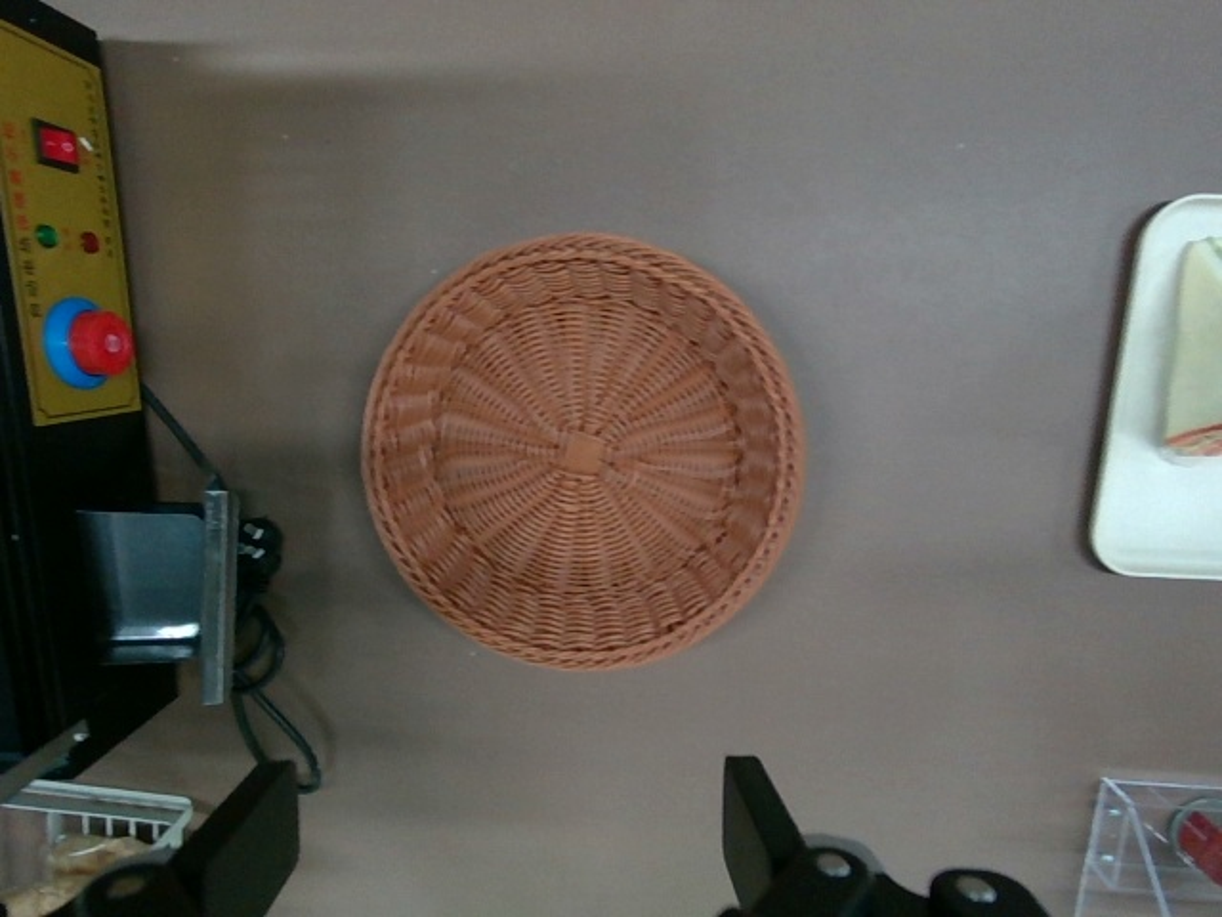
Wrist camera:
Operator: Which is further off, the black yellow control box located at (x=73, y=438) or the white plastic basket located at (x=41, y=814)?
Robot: The white plastic basket
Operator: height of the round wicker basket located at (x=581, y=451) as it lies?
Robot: 5.7 cm
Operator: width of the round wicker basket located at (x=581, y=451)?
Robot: 28.8 cm
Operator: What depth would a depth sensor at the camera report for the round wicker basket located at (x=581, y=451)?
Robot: 52.9 cm
